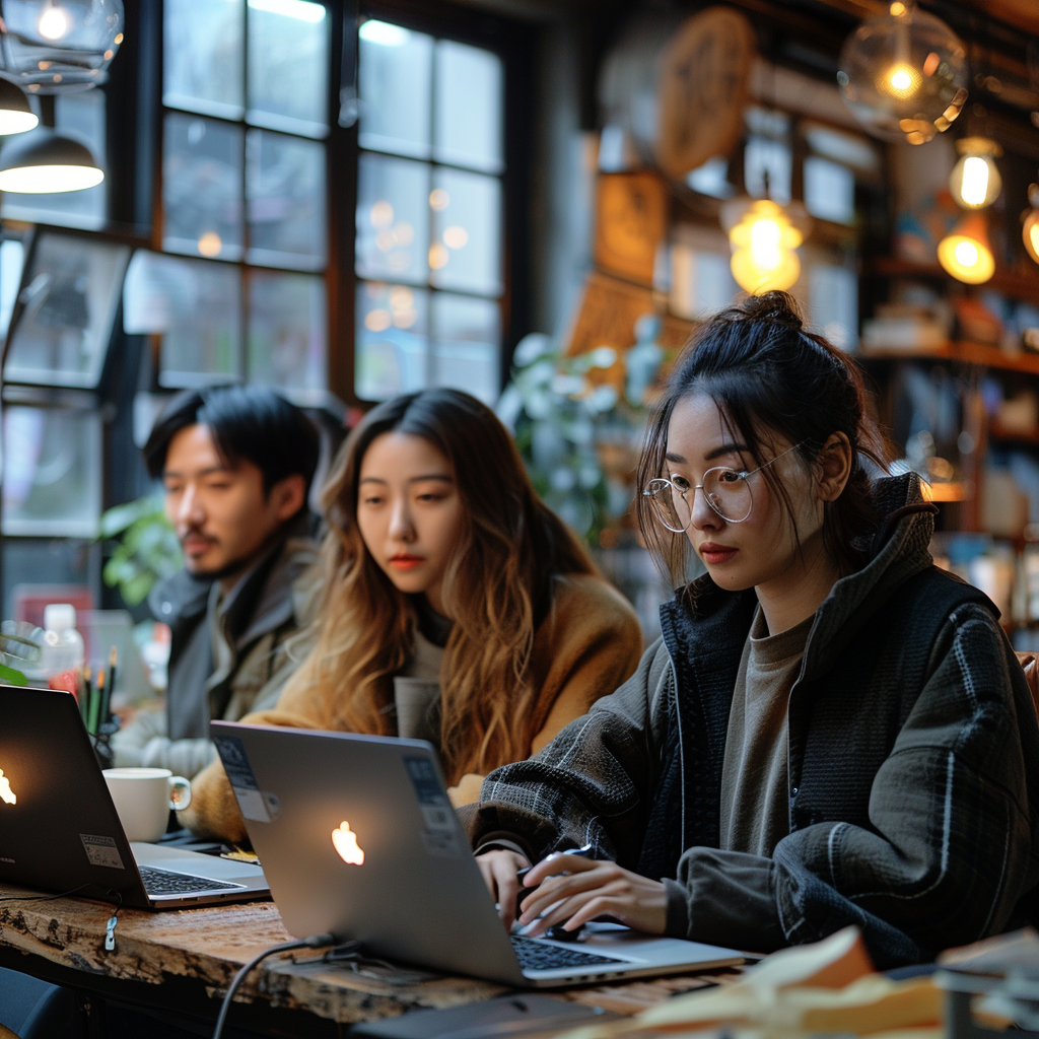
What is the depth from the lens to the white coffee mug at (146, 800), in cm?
183.4
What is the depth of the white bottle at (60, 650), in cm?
258.8
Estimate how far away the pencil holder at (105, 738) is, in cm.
206.1
